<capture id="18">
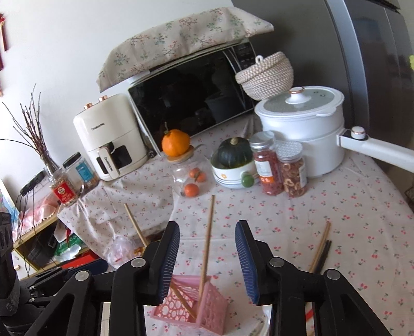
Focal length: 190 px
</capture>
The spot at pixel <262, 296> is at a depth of 5 centimeters.
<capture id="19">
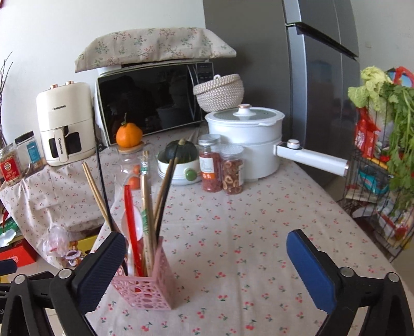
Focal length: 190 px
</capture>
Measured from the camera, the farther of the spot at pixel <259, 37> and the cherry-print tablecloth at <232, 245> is the spot at pixel <259, 37>.
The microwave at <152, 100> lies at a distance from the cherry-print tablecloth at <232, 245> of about 55 centimeters.
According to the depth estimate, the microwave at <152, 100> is 64 centimeters from the camera.
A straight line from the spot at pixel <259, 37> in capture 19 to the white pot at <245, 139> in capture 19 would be 53 centimeters long.
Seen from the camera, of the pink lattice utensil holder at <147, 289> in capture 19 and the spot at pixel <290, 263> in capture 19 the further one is the spot at pixel <290, 263> in capture 19.
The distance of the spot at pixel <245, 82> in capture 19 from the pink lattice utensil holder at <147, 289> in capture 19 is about 87 centimeters.
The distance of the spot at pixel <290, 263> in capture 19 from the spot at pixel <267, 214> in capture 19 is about 14 centimeters.
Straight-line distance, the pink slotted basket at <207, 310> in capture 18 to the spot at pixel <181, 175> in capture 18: 40 centimeters.
